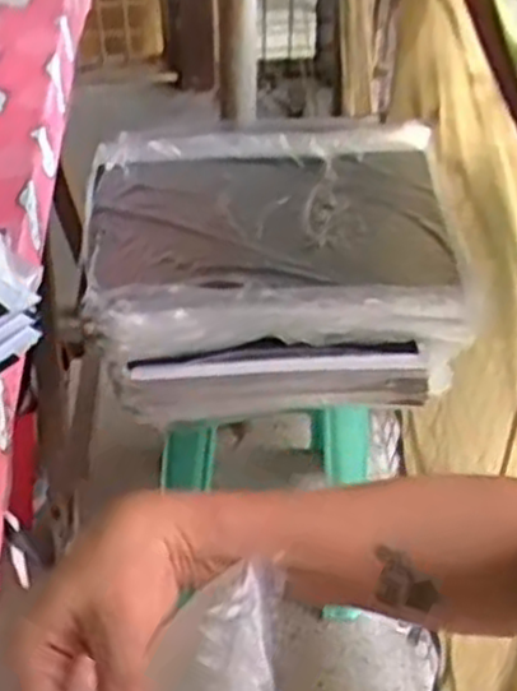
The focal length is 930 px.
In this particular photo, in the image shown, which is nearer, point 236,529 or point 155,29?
point 236,529

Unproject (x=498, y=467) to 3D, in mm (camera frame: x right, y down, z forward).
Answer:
(314, 162, 1246)

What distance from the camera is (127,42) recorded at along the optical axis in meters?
2.21

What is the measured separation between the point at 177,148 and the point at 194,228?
0.646ft

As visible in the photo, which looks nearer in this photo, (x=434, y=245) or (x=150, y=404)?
(x=150, y=404)

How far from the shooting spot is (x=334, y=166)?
60.21 inches

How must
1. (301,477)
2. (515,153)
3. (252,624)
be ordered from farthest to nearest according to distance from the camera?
(301,477), (515,153), (252,624)

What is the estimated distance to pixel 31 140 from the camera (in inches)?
47.99

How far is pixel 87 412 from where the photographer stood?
6.070 feet

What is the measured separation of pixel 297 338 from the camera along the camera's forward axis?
1.30 meters

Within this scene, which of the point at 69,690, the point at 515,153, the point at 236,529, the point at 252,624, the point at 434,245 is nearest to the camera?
the point at 252,624

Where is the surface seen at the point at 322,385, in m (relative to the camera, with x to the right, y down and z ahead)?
(0.085, 0.056, 1.271)

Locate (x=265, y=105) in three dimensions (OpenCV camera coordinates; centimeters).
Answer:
(1.0, -53.9, 227.4)

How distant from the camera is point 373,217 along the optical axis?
4.829 ft

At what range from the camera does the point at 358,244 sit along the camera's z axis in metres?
1.42

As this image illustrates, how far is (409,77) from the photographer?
2.02 metres

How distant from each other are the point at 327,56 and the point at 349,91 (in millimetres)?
92

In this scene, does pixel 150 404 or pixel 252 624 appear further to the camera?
pixel 150 404

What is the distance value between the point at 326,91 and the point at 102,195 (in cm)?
86.5

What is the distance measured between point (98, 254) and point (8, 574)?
58.4 cm

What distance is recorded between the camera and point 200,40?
86.24 inches

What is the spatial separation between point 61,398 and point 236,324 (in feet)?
2.10

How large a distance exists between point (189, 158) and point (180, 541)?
3.902 feet
